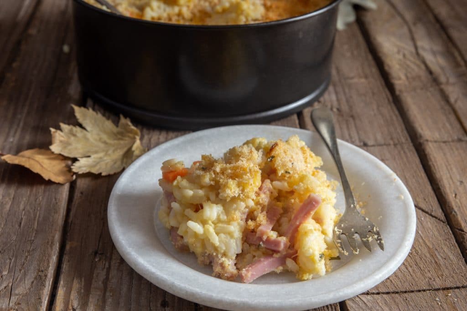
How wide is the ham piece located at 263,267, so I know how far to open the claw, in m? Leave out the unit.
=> 0.011
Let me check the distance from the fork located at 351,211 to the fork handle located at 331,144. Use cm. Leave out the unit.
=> 8.8
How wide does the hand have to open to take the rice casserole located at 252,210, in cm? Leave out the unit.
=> 11.8
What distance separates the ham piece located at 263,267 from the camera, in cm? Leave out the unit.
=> 55.7
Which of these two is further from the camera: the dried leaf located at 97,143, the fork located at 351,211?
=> dried leaf
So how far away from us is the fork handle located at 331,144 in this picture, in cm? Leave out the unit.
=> 67.8
